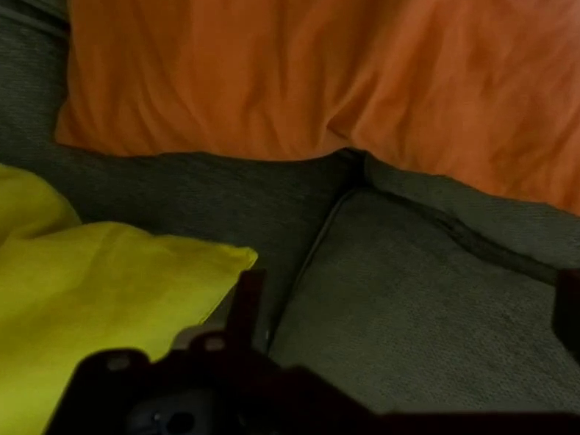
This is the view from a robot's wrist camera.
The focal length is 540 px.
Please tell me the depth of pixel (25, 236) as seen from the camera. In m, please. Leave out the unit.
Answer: 0.34
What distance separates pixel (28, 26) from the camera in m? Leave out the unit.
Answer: 0.41
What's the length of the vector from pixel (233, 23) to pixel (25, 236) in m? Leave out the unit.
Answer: 0.19
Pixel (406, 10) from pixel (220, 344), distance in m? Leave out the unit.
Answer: 0.24
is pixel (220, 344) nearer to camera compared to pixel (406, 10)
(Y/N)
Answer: Y.
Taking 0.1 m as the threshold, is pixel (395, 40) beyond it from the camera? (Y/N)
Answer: Y.
